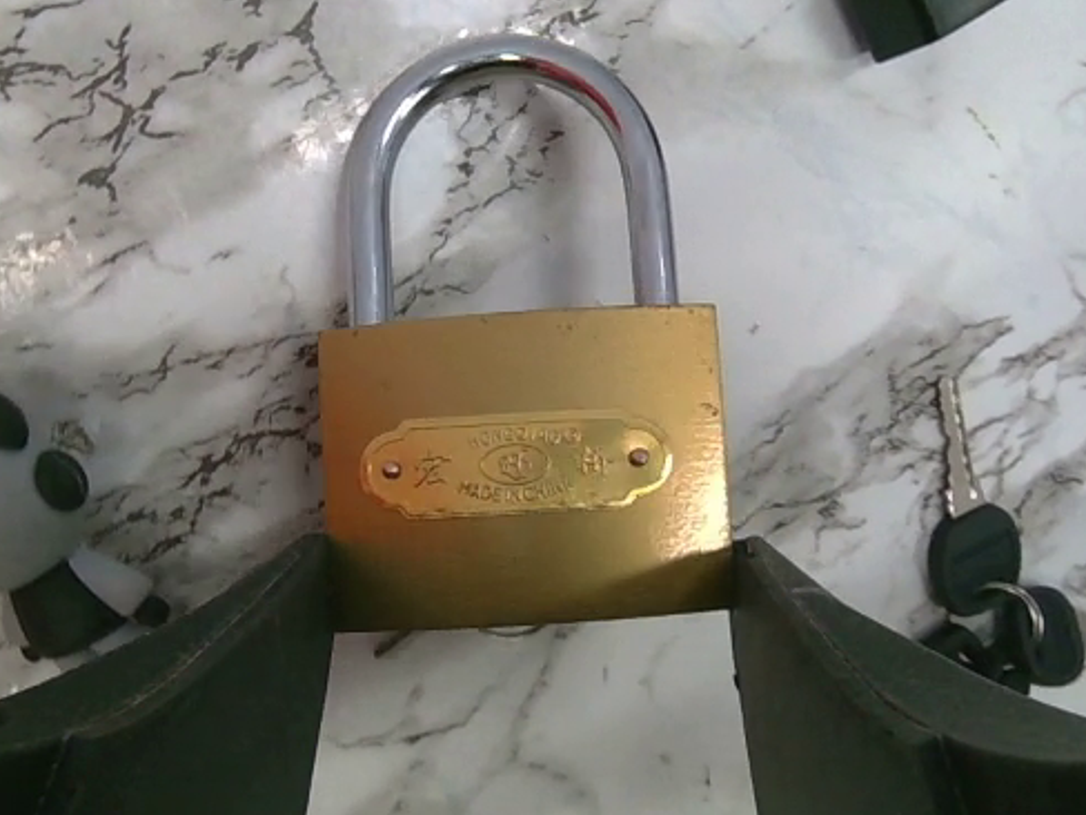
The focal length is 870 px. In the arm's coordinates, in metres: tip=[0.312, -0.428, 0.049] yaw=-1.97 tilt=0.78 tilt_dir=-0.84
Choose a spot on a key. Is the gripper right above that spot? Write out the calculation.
Key: pixel (1040, 631)
Going straight down, the gripper lands at: (536, 556)
Gap right in the image ≈ 0.146 m
Gap up in the image ≈ -0.044 m
Image right, in the arm's axes = (cos(yaw), sin(yaw)) = (cos(-1.97), sin(-1.97)) = (-0.389, -0.921)
Image up, in the arm's axes = (-sin(yaw), cos(yaw)) = (0.921, -0.389)
Move = gap right × image right + gap up × image up = 0.146 × (-0.389, -0.921) + (-0.044) × (0.921, -0.389) = (-0.097, -0.117) m
New position = tip + move = (0.312, -0.428) + (-0.097, -0.117) = (0.215, -0.545) m
Distance to move = √((-0.097)² + (-0.117)²) = 0.152 m
Lined up (within 0.02 m)? 0.152 ≥ 0.02, so no
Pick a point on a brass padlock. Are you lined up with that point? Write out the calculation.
Brass padlock: pixel (526, 464)
Going straight down, the gripper lands at: (536, 556)
Gap right in the image ≈ -0.004 m
Gap up in the image ≈ 0.018 m
Image right, in the arm's axes = (cos(yaw), sin(yaw)) = (cos(-1.97), sin(-1.97)) = (-0.389, -0.921)
Image up, in the arm's axes = (-sin(yaw), cos(yaw)) = (0.921, -0.389)
Move = gap right × image right + gap up × image up = -0.004 × (-0.389, -0.921) + 0.018 × (0.921, -0.389) = (0.018, -0.003) m
New position = tip + move = (0.312, -0.428) + (0.018, -0.003) = (0.330, -0.431) m
Distance to move = √(0.018² + (-0.003)²) = 0.018 m
Lined up (within 0.02 m)? 0.018 < 0.02, so yes
